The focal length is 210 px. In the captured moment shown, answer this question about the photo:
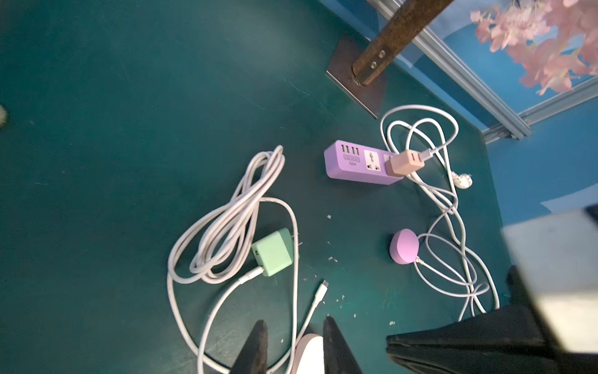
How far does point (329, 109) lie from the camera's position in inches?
14.74

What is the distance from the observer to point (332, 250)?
1.002 ft

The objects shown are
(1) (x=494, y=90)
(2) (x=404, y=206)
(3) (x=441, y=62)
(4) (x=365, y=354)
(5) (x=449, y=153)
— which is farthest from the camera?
(1) (x=494, y=90)

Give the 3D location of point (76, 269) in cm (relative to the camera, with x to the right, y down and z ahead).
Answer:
(-18.9, 5.3, 18.1)

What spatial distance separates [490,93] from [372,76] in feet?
1.317

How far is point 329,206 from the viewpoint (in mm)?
323

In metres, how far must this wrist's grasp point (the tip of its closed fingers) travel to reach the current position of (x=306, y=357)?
0.182

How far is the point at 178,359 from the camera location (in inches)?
7.78

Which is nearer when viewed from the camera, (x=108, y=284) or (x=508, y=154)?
(x=108, y=284)

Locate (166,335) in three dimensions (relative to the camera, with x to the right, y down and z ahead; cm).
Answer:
(-12.2, 11.7, 19.8)

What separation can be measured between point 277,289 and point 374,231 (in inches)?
7.55

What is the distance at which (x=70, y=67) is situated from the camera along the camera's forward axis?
0.702ft

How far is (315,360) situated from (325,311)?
5.5cm

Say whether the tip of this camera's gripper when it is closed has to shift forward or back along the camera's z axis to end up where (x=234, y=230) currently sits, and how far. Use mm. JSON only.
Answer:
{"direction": "forward", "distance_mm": 117}

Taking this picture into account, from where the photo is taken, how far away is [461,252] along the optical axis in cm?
45.6

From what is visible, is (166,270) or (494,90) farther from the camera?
(494,90)

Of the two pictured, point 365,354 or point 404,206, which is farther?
point 404,206

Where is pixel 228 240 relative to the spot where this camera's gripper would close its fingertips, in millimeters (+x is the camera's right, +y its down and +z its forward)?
(-65, -17, 111)

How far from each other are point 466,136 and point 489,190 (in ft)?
0.532

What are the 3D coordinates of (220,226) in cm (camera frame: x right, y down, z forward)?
(-7.6, 2.2, 21.2)

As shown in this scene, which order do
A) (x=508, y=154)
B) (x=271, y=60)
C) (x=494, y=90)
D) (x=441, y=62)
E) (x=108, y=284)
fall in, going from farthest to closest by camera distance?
(x=508, y=154)
(x=494, y=90)
(x=441, y=62)
(x=271, y=60)
(x=108, y=284)

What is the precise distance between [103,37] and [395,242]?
46.7 centimetres

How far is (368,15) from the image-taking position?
456 mm

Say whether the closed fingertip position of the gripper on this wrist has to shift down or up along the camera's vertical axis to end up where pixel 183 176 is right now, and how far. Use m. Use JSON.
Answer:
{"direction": "up", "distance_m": 0.079}

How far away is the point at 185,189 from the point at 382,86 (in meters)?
0.454

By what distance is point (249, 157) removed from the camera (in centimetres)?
28.0

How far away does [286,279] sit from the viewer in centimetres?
26.4
